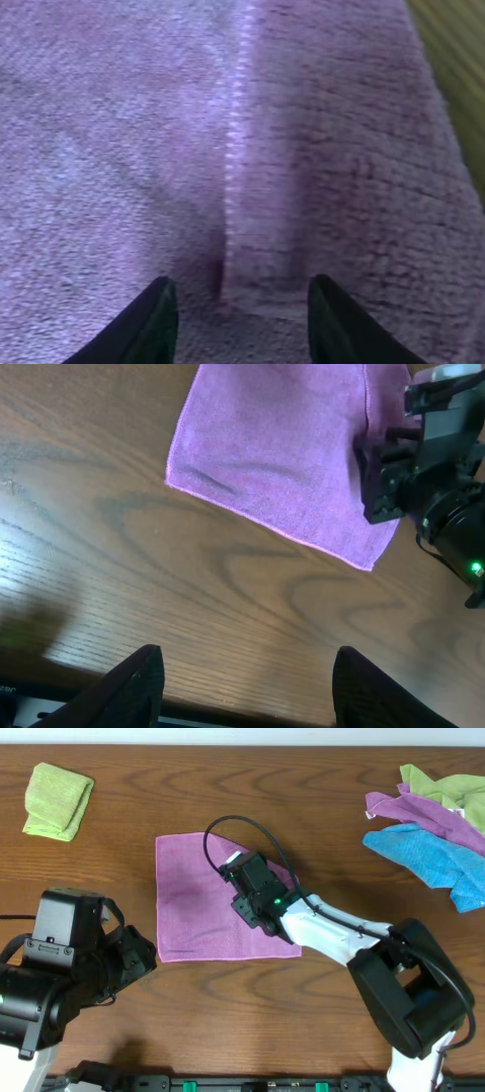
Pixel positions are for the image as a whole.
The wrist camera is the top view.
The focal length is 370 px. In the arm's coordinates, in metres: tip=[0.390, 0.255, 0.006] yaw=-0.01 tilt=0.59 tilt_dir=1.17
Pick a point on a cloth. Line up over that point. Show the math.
Cloth: pixel (82, 127)
Spot straight below the gripper: (228, 297)
Error right in the image: about -0.041 m
Error up in the image: about 0.048 m
Image right, in the arm's axes = (cos(yaw), sin(yaw)) = (cos(-0.01), sin(-0.01)) = (1.000, -0.010)
Image up, in the arm's axes = (-sin(yaw), cos(yaw)) = (0.010, 1.000)
Move = error right * image right + error up * image up = -0.041 * (1.000, -0.010) + 0.048 * (0.010, 1.000) = (-0.041, 0.048) m
Goal = tip + move = (0.390, 0.255) + (-0.041, 0.048) = (0.349, 0.303) m
Distance to move = sqrt((-0.041)^2 + 0.048^2) = 0.063 m
Lined up before moving (within 0.02 m)? 0.063 >= 0.02, so no
